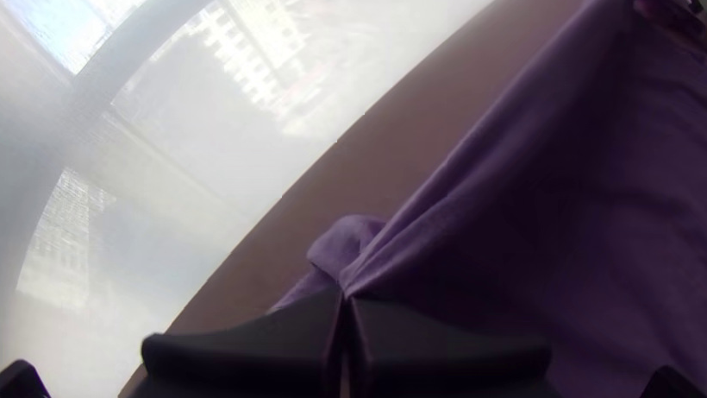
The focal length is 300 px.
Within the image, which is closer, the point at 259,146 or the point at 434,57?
the point at 434,57

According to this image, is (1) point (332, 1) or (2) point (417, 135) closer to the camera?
(2) point (417, 135)

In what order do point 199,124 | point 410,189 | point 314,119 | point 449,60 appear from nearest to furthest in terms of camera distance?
point 410,189, point 449,60, point 199,124, point 314,119

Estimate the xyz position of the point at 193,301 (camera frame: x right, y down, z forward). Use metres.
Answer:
(-0.145, 0.092, 0.231)

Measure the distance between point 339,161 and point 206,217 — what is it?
227mm

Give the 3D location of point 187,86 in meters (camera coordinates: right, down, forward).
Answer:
(-0.185, -0.129, 0.281)

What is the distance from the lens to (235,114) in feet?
1.087

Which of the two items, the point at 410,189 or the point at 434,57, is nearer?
the point at 410,189

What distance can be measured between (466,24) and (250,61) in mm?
252

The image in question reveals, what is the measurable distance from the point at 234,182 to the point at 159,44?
20.0cm

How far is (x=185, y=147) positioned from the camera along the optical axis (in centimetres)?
31.0

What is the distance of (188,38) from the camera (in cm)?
25.3

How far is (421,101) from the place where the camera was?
0.799 ft

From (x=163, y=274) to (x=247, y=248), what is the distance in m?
0.224

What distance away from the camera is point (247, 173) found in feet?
1.208

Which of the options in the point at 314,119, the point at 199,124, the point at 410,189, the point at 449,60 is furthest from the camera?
the point at 314,119

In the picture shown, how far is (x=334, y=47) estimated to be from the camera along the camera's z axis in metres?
0.352

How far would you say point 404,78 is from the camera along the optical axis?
262 mm

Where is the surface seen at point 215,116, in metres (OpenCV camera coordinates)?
(-0.162, -0.101, 0.318)

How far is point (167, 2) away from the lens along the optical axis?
8.52 inches

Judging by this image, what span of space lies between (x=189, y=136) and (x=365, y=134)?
21.3 cm

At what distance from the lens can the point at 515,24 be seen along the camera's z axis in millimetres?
254

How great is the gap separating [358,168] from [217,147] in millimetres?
202
